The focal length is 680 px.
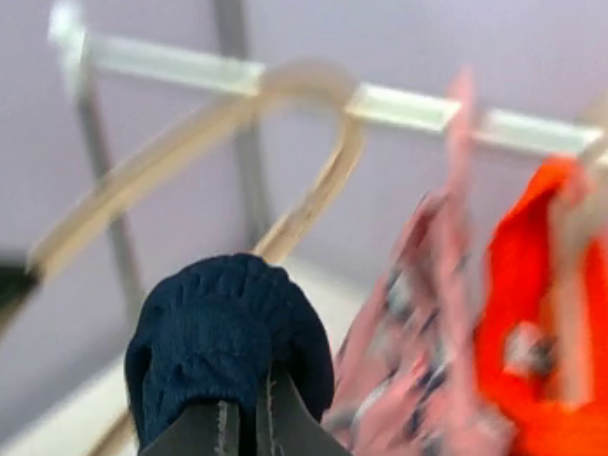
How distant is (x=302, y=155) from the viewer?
1.003 m

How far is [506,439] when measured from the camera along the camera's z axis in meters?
0.398

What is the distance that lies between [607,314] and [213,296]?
31.9 centimetres

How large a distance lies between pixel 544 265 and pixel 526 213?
0.035 meters

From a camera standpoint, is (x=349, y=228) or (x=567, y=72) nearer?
(x=567, y=72)

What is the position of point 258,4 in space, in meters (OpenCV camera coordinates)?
(-0.061, -0.292, 0.918)

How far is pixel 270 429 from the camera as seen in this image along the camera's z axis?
0.099 m

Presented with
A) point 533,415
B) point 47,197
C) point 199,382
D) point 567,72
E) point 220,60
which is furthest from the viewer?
point 220,60

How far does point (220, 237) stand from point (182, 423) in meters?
1.031

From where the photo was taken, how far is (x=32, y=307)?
87.9 centimetres

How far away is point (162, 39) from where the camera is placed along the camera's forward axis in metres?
0.920

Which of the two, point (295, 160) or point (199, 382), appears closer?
point (199, 382)

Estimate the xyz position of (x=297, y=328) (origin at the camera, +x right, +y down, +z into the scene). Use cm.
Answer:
(-0.2, 2.1, 13.9)

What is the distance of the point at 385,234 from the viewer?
96.9 cm

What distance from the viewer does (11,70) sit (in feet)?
2.517

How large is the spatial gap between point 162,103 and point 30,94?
0.204 m

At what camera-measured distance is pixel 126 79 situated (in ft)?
2.935

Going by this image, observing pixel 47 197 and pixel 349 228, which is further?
pixel 349 228

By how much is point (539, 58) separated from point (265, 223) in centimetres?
54.1

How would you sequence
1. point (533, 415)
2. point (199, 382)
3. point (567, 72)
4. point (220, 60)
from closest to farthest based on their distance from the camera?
point (199, 382), point (533, 415), point (567, 72), point (220, 60)

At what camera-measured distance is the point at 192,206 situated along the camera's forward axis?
1053 millimetres

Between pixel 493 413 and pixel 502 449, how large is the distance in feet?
0.071

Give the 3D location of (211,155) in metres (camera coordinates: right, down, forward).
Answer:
(-0.143, -0.110, 1.057)
